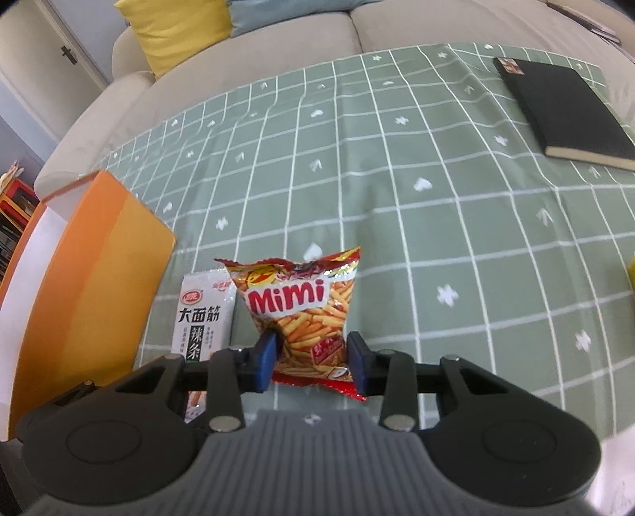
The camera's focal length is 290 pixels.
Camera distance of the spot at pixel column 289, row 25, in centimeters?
54.7 centimeters
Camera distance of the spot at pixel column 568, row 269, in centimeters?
15.3 centimeters
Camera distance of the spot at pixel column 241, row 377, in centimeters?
9.1 centimeters
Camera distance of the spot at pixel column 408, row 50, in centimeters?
34.9 centimeters
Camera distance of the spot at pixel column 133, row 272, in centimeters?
23.6 centimeters
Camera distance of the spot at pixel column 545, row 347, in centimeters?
13.9 centimeters
